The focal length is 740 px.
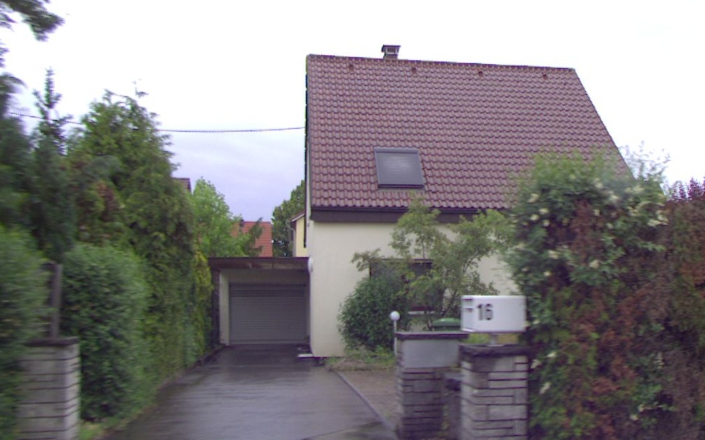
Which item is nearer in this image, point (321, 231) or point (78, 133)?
point (78, 133)

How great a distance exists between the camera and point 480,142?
68.8 feet

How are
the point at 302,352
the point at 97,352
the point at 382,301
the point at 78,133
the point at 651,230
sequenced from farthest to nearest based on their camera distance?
the point at 302,352, the point at 382,301, the point at 78,133, the point at 97,352, the point at 651,230

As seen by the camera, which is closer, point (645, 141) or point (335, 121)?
point (645, 141)

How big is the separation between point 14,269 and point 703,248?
567 cm

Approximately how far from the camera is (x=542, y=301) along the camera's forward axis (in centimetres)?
542

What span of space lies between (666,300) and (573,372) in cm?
92

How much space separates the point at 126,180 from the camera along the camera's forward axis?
1394cm

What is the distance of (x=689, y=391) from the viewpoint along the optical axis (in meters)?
6.36

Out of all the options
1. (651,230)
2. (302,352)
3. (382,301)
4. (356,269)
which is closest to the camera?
(651,230)

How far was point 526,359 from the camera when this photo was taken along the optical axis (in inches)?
226

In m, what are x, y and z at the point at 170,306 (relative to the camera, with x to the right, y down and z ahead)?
(-3.31, 1.55, 13.86)

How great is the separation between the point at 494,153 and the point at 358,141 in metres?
3.79

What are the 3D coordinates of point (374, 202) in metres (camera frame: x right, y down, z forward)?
(0.59, -0.40, 18.44)

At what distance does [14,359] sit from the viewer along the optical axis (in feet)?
21.0

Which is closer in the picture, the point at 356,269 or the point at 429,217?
the point at 429,217

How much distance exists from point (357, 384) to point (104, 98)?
7040mm

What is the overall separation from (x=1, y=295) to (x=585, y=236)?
4.64 meters

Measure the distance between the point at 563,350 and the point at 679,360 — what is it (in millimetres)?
1013

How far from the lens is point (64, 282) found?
8.51 metres

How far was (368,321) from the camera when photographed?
16.5 metres

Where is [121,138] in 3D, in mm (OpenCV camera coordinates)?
(-4226, -1439, 14177)

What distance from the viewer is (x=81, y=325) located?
8.56 metres
